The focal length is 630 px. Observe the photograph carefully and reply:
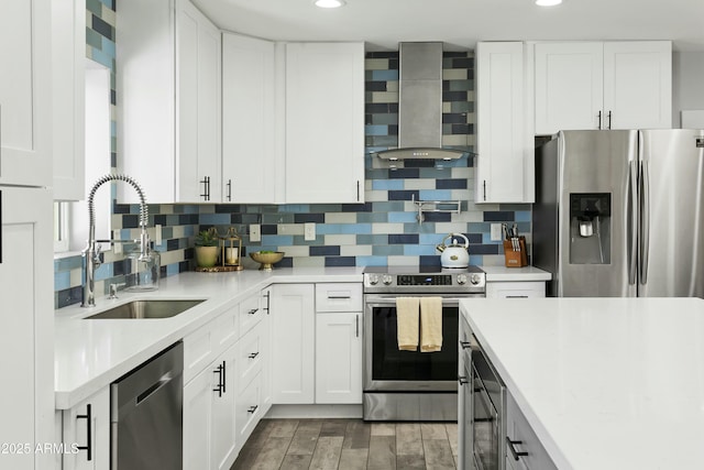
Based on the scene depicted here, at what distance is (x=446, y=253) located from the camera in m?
4.13

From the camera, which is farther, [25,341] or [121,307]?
[121,307]

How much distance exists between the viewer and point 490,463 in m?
1.86

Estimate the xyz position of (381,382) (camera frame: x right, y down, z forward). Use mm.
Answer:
(179, 905, 3857)

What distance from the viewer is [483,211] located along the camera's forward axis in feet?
14.6

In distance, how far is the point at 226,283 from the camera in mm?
3428

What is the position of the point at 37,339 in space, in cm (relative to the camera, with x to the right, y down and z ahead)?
(-60, 20, 120)

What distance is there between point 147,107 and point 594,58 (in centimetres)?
279

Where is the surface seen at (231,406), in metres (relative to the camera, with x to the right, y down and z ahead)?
(-0.55, 0.79, 2.89)

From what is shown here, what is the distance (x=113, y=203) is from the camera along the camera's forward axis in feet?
10.2

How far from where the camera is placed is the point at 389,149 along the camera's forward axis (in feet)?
14.1

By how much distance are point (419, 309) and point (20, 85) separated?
292 cm

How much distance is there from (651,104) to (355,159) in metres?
1.93

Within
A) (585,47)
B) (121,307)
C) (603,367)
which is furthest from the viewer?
(585,47)

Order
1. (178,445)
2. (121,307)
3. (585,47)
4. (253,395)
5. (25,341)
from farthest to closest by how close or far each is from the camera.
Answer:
1. (585,47)
2. (253,395)
3. (121,307)
4. (178,445)
5. (25,341)

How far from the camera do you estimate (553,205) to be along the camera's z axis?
12.6 feet

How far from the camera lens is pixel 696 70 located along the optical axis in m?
4.34

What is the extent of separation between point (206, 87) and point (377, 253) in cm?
165

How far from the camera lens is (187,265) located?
4172 mm

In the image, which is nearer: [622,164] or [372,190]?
[622,164]

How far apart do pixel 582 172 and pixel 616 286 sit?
0.70m

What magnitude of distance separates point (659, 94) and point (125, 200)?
3.30m

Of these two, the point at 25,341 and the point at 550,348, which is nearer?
the point at 25,341
